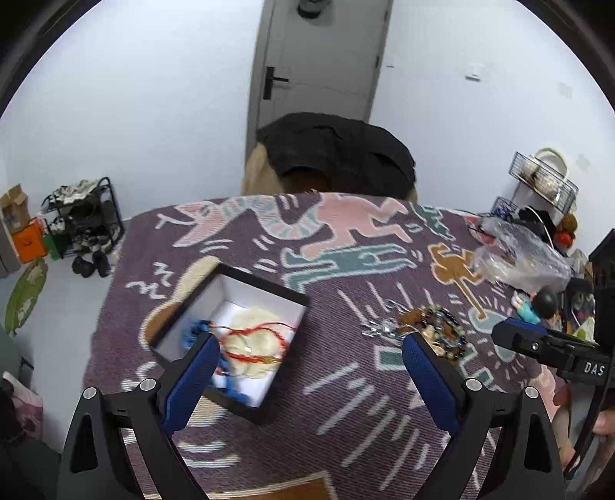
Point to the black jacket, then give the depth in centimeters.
column 338, row 154, 61 cm

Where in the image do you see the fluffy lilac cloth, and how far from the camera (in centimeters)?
I can't answer that: there isn't a fluffy lilac cloth in the photo.

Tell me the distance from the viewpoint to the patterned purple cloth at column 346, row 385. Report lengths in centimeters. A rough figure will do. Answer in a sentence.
The patterned purple cloth at column 346, row 385 sits about 22 cm away.

